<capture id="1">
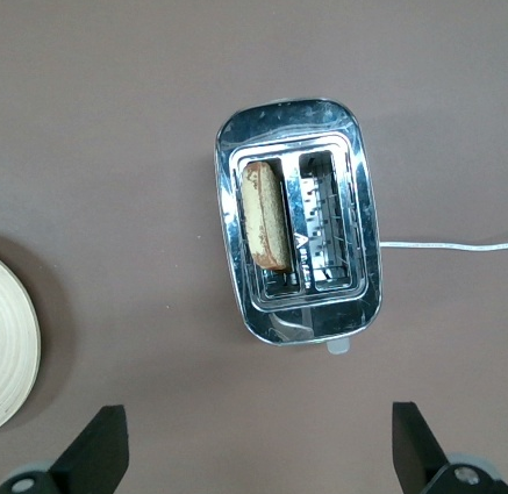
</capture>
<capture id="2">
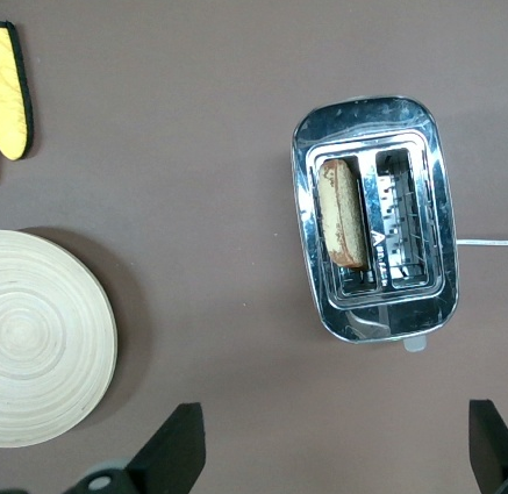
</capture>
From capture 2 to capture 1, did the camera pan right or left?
Right
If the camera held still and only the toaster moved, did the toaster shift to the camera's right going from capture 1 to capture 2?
Yes
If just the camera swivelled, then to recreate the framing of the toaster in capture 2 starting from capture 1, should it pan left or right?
Left
